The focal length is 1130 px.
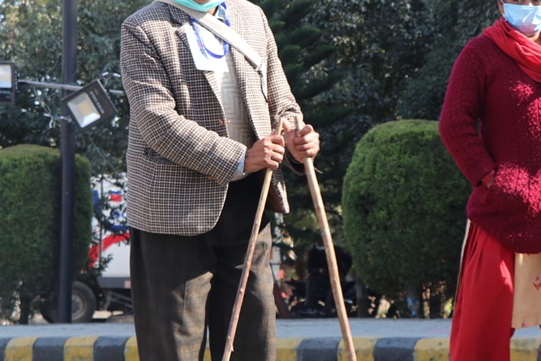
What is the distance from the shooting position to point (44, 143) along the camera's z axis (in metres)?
17.2

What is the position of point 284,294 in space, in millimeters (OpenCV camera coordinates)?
(225, 1804, 18029)

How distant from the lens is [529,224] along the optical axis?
4.17 m

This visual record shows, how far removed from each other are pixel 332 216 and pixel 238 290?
13877 millimetres

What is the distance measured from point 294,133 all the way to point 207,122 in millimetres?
311

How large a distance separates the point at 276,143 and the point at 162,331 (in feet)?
2.38

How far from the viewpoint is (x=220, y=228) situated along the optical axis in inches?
150

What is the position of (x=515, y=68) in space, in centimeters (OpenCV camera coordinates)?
(93, -43, 428)

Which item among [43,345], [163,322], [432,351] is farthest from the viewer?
[43,345]

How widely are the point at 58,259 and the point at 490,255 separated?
7.61m

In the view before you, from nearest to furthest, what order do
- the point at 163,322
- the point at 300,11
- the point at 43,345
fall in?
the point at 163,322, the point at 43,345, the point at 300,11

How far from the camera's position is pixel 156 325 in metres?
3.75

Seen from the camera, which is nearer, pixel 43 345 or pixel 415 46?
pixel 43 345

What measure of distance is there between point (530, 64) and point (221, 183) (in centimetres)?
132

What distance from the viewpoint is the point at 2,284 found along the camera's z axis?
36.4 feet

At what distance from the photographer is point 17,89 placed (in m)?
17.1

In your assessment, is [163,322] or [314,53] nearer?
[163,322]

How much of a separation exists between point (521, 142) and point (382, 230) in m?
5.76

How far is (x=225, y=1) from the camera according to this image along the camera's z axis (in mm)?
3935

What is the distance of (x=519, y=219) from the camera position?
4171 millimetres

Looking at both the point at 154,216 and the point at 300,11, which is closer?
the point at 154,216

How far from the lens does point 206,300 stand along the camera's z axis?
12.8 ft

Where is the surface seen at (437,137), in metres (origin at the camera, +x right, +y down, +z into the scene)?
(1.47, -0.38, 9.93)
